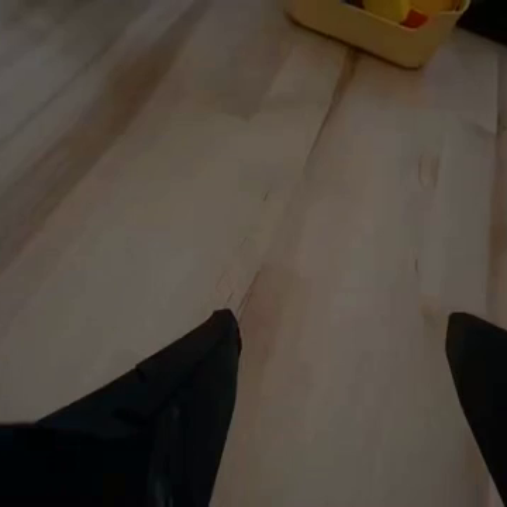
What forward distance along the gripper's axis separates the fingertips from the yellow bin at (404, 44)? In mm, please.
321mm.
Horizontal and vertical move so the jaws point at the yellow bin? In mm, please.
Right: 69mm; up: 94mm.
